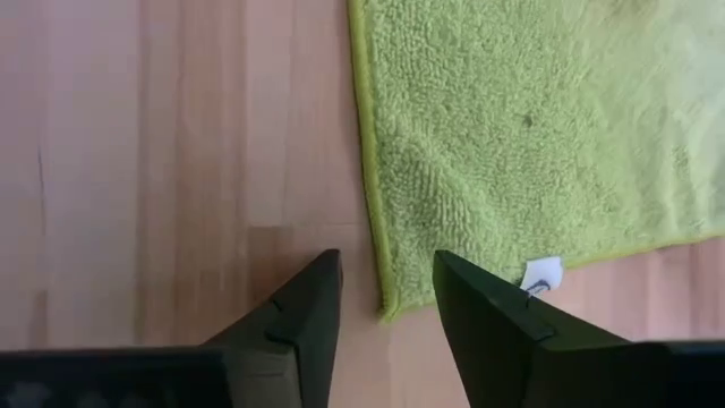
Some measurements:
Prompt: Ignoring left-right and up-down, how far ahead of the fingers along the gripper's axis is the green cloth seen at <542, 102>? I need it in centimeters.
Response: 4.7cm

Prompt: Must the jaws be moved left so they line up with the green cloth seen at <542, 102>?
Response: nope

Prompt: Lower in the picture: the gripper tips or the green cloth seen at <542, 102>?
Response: the gripper tips

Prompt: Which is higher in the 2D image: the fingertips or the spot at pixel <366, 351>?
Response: the fingertips

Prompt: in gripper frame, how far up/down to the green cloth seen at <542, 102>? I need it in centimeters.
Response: 4.2cm up

